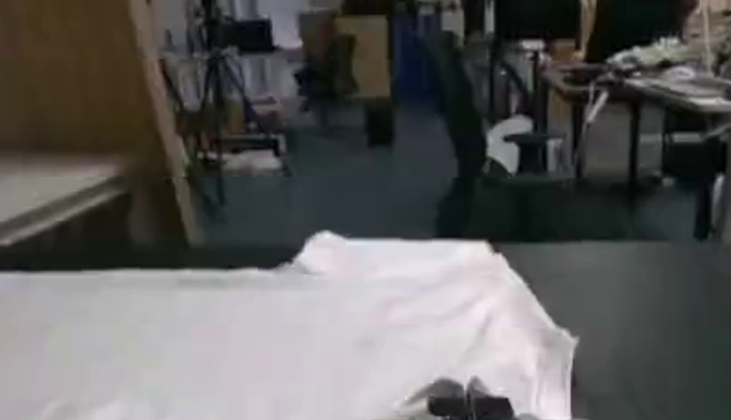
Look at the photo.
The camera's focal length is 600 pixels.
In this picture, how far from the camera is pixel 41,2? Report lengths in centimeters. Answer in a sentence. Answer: That's 147.4 centimeters.
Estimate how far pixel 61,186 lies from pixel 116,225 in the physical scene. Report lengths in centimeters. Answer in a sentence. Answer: It comes to 21.7 centimeters.
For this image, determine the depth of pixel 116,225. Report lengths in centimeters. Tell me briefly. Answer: About 134.4 centimeters from the camera.
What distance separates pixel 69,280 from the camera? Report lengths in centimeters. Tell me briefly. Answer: About 61.1 centimeters from the camera.
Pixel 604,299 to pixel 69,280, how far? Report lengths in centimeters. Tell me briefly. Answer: Approximately 50.0 centimeters.
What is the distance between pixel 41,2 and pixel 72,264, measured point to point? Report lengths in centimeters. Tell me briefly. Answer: Straight line: 102.2 centimeters.
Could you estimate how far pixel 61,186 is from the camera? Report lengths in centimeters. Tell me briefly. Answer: About 114.1 centimeters from the camera.
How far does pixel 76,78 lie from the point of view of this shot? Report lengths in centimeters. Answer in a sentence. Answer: I'd estimate 149.9 centimeters.
